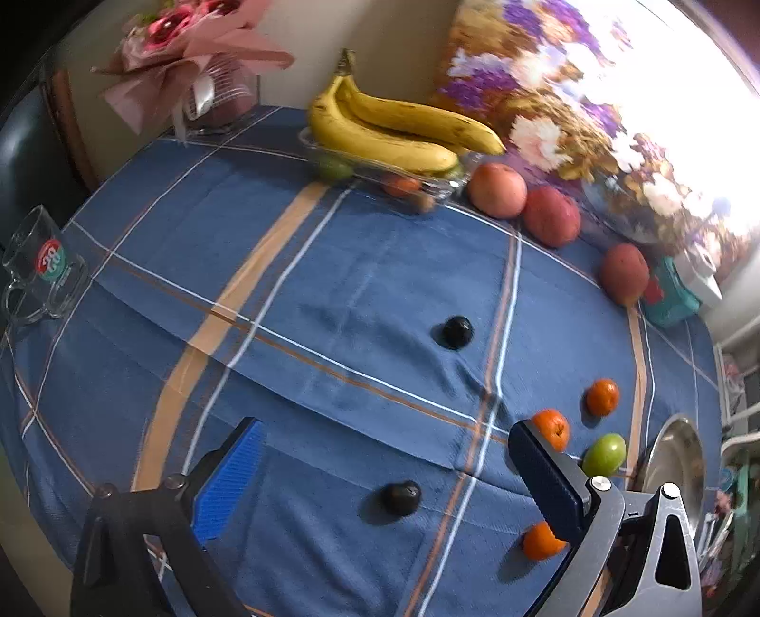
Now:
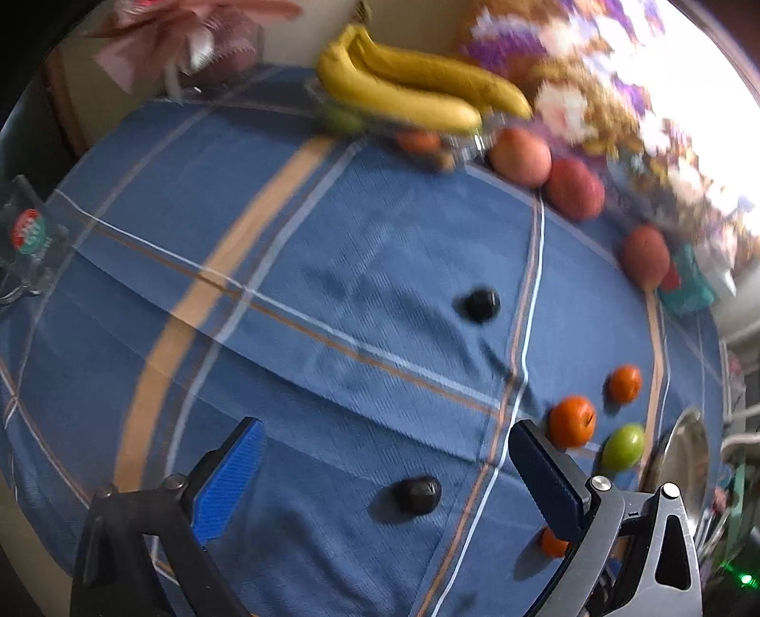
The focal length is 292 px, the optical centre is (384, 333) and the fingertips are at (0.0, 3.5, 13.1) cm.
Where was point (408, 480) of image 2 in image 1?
[391, 484]
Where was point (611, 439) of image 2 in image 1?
[591, 449]
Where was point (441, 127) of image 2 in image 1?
[420, 170]
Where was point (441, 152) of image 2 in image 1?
[421, 193]
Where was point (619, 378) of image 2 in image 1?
[596, 391]
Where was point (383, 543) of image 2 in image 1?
[371, 542]
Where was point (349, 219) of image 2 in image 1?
[339, 259]
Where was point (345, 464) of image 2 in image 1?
[337, 471]
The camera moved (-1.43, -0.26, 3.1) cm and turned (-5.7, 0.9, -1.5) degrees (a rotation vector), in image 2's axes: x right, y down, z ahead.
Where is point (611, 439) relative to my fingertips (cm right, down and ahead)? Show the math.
In image 1: (591, 449)
Lens distortion: too large to triangulate
Estimated depth ≈ 18.4 cm
Right of the camera ≈ 19.7 cm
Down from the camera ≈ 9.2 cm
From the fingertips = (right, down, depth) - fingertips = (19.7, 9.2, 18.4) - (0.0, 3.5, 13.1) = (19.7, 5.7, 5.3) cm
Between the fingers? no
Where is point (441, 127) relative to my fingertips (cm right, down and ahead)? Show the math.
In image 1: (420, 170)
Lens distortion: too large to triangulate
Estimated depth ≈ 20.4 cm
Right of the camera ≈ 4.9 cm
Down from the camera ≈ -17.9 cm
From the fingertips = (right, down, depth) - fingertips = (4.9, -17.9, 20.4) - (0.0, 3.5, 13.1) = (4.9, -21.4, 7.3) cm
Between the fingers? no
